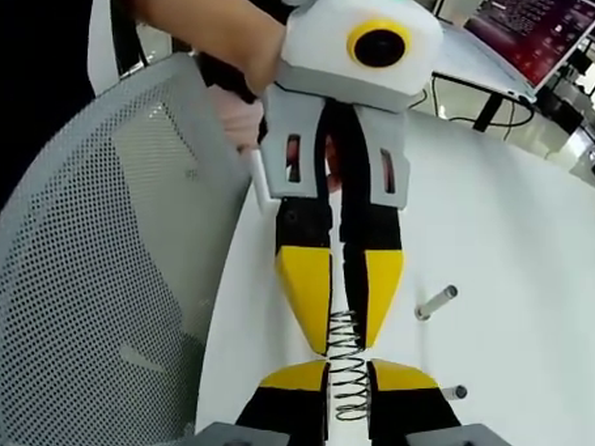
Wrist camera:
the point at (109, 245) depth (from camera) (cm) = 17.1
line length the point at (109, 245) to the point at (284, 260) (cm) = 14.2
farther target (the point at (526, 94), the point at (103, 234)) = point at (526, 94)
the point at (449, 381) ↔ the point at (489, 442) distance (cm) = 21.2
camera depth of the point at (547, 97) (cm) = 275.2
